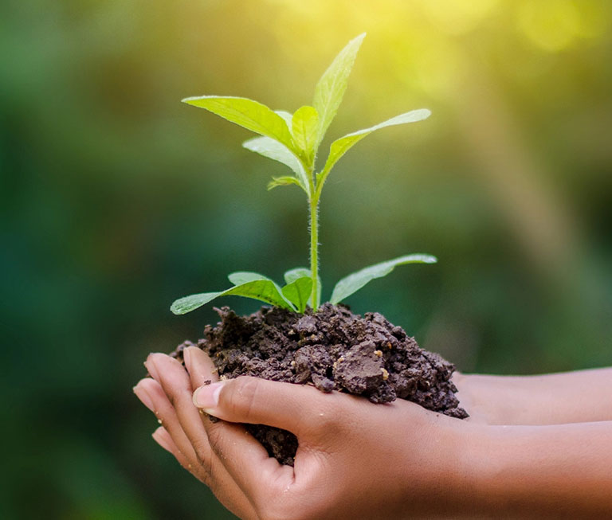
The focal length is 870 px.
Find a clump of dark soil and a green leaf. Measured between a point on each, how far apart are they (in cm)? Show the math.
Clump of dark soil: at (328, 361), depth ≈ 37.0 cm
Green leaf: at (243, 289), depth ≈ 38.6 cm
Gap in the image plane ≈ 4.8 cm
Depth gap = 38.6 - 37.0 = 1.6 cm
Straight-line distance = √(gap in the image plane² + depth gap²) = √(4.8² + 1.6²) = 5.1 cm
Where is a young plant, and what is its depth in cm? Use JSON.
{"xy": [302, 162], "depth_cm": 40.7}
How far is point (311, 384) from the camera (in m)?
0.362
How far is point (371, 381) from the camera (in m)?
0.357
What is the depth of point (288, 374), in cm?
36.9
